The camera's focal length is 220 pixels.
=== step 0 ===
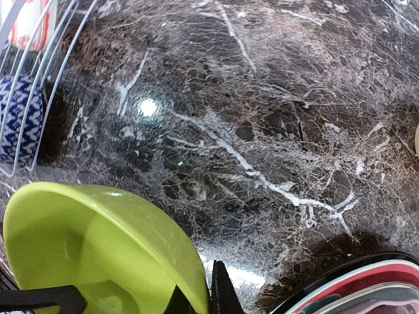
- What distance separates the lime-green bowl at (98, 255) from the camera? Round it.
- 11 centimetres
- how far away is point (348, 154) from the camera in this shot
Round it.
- 18 centimetres
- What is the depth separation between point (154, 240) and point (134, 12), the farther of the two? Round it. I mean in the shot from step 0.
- 14 centimetres
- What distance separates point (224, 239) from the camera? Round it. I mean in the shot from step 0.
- 20 centimetres
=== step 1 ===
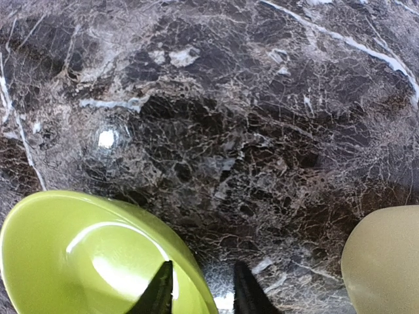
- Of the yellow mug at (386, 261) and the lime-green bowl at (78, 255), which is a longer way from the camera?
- the lime-green bowl
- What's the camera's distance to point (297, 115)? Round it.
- 11 centimetres
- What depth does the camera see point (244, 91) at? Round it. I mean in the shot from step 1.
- 12 centimetres
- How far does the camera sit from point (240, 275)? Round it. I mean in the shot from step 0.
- 20 centimetres
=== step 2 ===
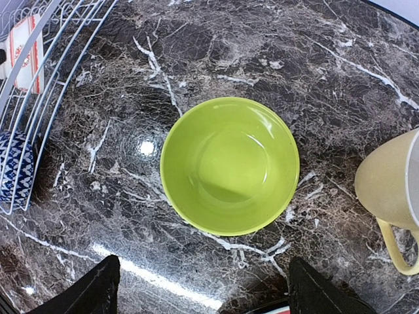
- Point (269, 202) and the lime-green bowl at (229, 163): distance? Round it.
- 5 centimetres
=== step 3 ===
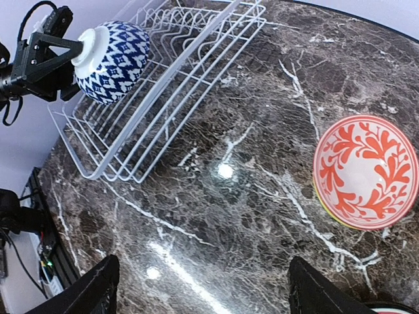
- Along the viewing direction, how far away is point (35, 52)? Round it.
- 20 centimetres
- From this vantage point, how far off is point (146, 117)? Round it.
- 41 centimetres
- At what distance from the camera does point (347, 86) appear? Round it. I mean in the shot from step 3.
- 27 centimetres
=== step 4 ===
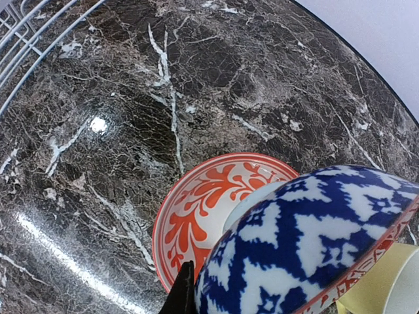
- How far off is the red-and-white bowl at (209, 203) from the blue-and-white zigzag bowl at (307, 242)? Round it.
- 13 centimetres
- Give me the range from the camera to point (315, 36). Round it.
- 24 centimetres
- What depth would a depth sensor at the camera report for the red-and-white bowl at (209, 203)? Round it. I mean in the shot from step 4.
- 17 centimetres
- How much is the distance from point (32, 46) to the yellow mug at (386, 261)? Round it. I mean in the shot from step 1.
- 26 centimetres
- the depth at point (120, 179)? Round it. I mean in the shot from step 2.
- 25 centimetres
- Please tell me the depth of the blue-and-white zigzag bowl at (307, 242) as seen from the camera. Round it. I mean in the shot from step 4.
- 5 centimetres
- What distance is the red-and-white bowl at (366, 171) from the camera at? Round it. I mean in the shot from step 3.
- 21 centimetres
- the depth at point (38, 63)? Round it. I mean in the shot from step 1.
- 12 centimetres
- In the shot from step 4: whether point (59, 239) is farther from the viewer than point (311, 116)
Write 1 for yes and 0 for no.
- 0
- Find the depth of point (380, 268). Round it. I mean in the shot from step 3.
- 18 centimetres
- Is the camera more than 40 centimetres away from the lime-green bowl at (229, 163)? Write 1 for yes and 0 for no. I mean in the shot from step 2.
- 0
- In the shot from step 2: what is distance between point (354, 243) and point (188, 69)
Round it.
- 27 centimetres
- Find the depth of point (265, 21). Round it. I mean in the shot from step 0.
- 18 centimetres
